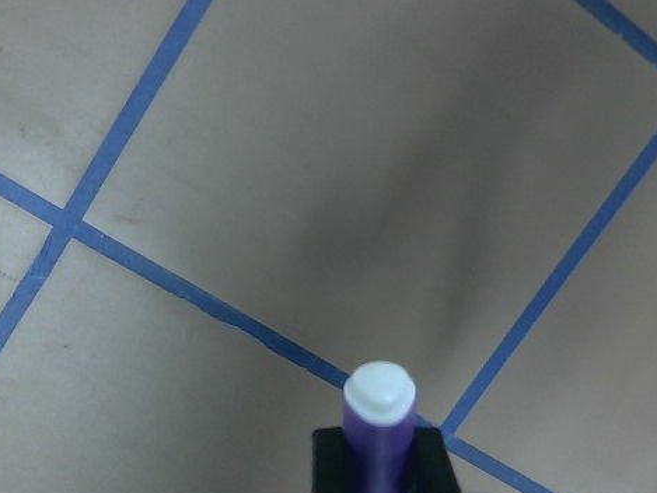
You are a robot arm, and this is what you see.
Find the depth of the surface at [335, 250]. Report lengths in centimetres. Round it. Roughly 35 centimetres from the viewpoint.
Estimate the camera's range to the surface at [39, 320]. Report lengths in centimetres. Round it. 34 centimetres.
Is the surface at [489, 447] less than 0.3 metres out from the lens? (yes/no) No.
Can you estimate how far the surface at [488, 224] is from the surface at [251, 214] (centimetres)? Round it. About 13 centimetres.
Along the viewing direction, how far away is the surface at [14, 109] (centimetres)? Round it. Roughly 31 centimetres from the viewpoint.
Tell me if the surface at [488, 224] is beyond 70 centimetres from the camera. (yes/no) No.
